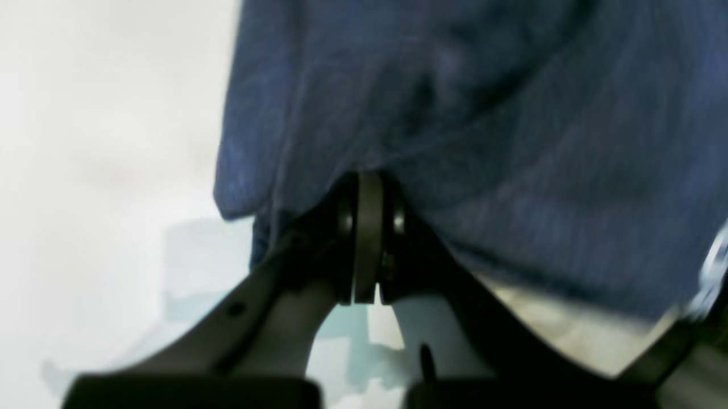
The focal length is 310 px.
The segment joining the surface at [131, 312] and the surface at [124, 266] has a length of 1.7 cm.
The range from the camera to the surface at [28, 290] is 9.8 cm.
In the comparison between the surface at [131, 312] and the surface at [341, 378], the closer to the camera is the surface at [131, 312].
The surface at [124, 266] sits 10.4 cm from the camera.
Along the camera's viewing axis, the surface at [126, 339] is 10.9 cm out.
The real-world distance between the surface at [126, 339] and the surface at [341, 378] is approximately 8.4 cm.
